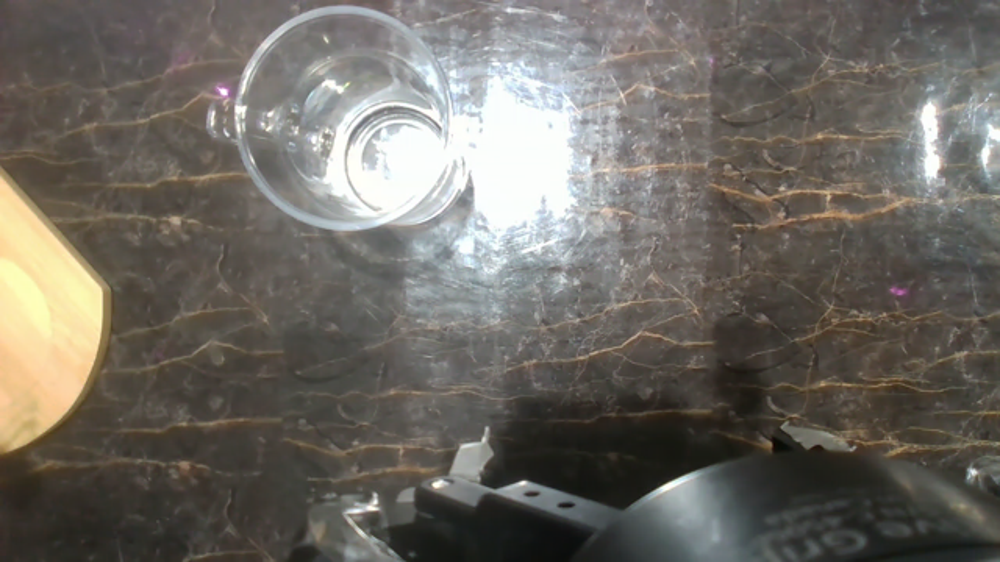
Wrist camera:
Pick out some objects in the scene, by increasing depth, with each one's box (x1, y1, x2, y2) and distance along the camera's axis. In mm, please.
- wooden board: [0, 170, 111, 453]; 418 mm
- clear glass mug: [206, 6, 467, 231]; 421 mm

